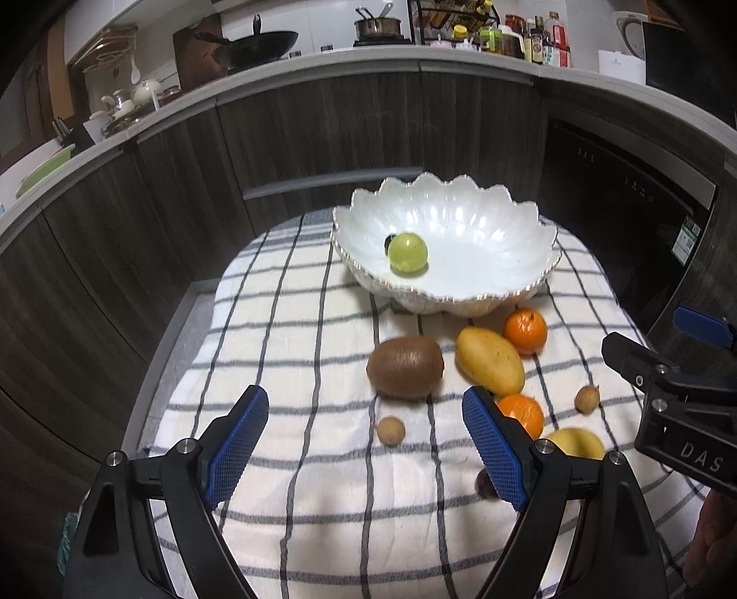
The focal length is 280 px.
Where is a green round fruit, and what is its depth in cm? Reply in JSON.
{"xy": [408, 250], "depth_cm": 32.2}
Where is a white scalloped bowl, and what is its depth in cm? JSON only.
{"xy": [492, 252], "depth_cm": 36.6}
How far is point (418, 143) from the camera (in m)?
0.72
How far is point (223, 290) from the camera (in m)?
0.37
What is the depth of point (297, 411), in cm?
24.1
